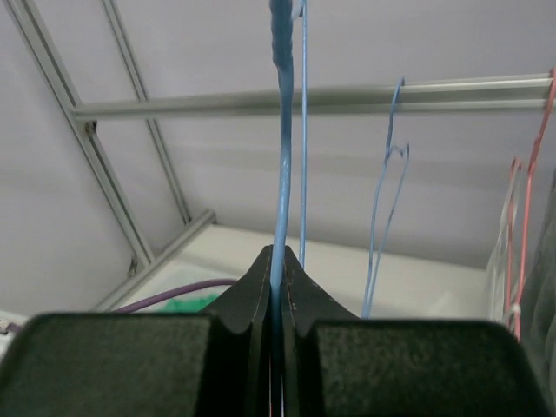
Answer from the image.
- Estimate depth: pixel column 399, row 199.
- 84.5 cm
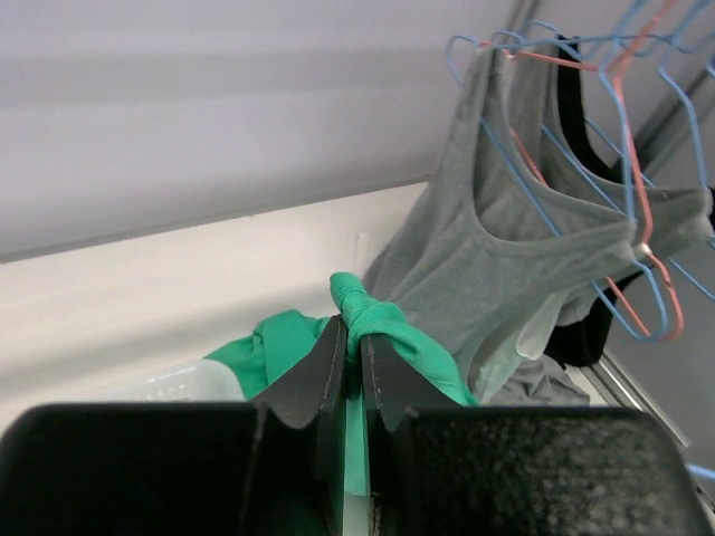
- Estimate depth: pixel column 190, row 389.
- 46.8 cm
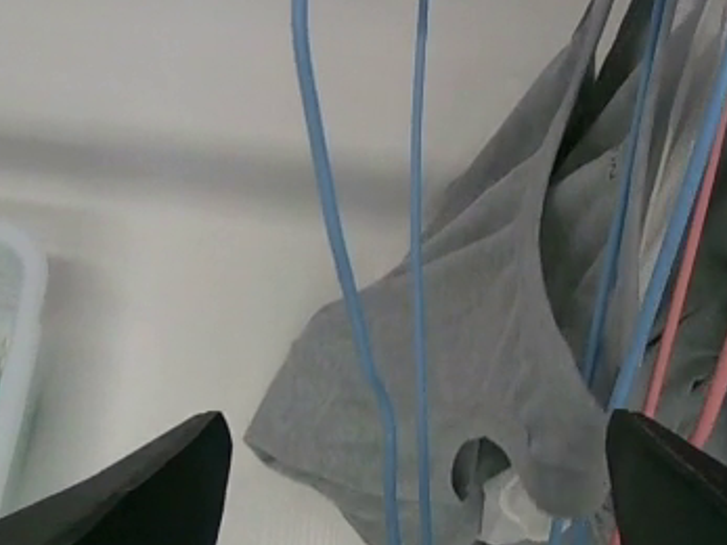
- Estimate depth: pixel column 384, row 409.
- 46.3 cm
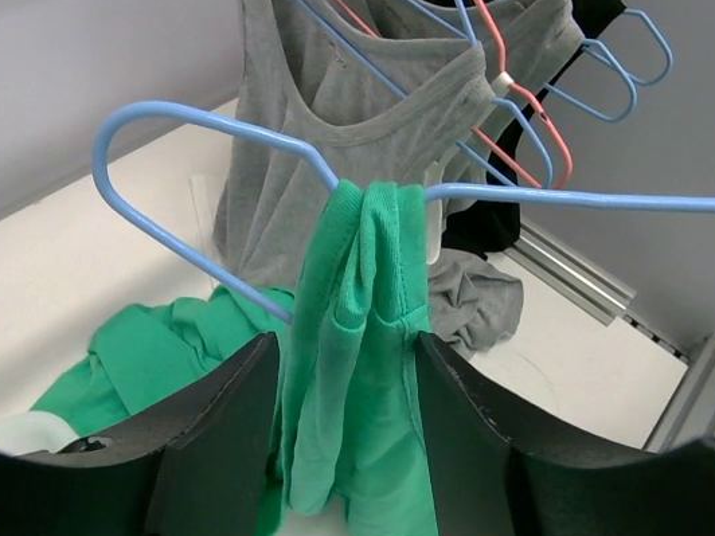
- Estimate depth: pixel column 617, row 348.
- 62.0 cm
